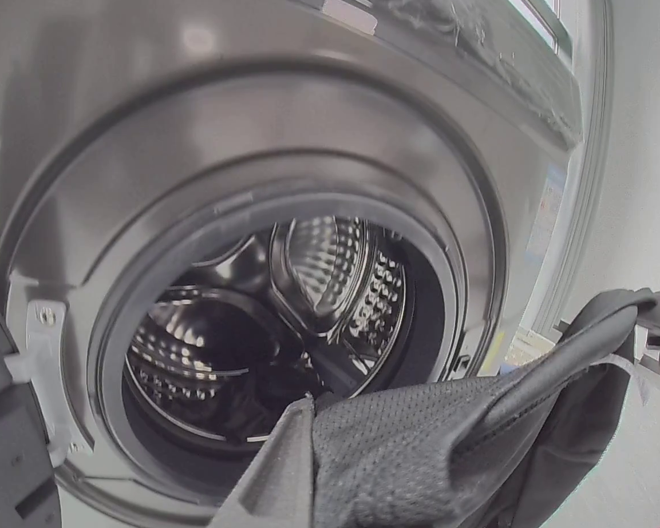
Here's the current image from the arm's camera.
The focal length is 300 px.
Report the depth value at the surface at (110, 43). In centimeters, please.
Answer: 9.7 centimeters from the camera.
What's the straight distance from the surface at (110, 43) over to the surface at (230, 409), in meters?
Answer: 0.410 meters
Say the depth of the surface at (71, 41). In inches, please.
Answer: I'd say 3.4 inches.
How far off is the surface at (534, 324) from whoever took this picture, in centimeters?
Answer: Roughly 168.5 centimeters from the viewpoint.
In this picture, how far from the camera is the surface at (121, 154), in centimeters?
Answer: Roughly 12.4 centimeters.
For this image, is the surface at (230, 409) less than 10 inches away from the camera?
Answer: nope
